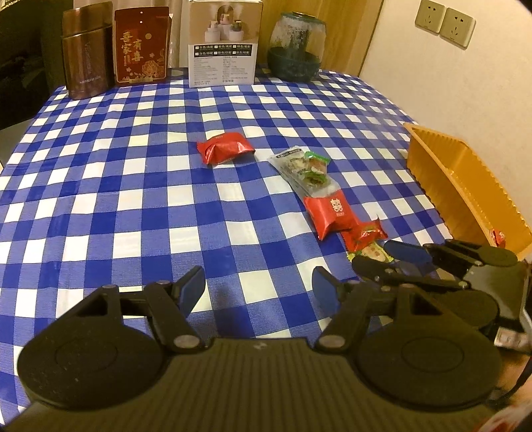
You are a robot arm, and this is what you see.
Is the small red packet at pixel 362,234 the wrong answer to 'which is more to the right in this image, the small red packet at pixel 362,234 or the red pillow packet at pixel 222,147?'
no
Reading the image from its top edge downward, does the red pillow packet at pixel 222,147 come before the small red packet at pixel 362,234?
yes
